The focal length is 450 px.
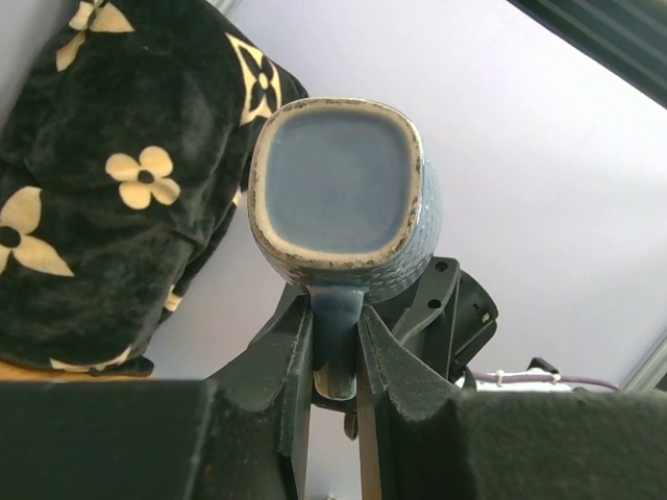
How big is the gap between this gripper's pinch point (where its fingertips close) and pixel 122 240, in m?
0.59

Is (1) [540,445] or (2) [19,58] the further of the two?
(2) [19,58]

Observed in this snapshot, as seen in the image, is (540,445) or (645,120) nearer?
(540,445)

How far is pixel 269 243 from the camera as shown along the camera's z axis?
11.0 cm

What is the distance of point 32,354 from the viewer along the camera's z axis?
60.6cm

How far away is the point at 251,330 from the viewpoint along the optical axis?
0.86 m

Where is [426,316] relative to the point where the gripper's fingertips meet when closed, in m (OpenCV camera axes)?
(0.051, 0.017, 0.101)

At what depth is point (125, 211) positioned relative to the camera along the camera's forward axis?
636mm

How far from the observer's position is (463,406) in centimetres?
3.2

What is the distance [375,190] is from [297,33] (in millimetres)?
834

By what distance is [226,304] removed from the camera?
861 mm

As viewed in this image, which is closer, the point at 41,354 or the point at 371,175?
the point at 371,175

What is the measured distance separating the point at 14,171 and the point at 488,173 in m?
0.75

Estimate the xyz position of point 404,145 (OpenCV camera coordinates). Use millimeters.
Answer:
(17, -25, 108)

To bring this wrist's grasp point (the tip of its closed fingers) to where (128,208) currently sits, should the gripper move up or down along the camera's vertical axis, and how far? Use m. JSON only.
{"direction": "up", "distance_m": 0.078}

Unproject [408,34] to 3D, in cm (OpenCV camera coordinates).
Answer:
(13.8, -39.7, 82.8)

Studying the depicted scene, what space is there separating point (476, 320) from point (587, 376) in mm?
615

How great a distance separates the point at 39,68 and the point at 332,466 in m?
0.81

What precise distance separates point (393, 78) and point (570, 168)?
14.30 inches

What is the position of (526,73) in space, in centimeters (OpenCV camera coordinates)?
(35.3, -32.2, 81.5)

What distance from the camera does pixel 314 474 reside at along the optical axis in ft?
2.78

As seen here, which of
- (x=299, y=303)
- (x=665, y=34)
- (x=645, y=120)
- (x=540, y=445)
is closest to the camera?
(x=540, y=445)

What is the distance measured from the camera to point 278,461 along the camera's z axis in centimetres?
6.3

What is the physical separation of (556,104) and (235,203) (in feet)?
2.02

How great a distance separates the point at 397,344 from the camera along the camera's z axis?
103 mm

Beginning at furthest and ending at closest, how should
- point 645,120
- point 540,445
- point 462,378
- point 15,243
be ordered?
1. point 645,120
2. point 15,243
3. point 462,378
4. point 540,445

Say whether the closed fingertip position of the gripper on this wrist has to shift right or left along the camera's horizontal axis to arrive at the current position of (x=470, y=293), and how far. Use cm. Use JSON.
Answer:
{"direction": "right", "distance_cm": 10.6}
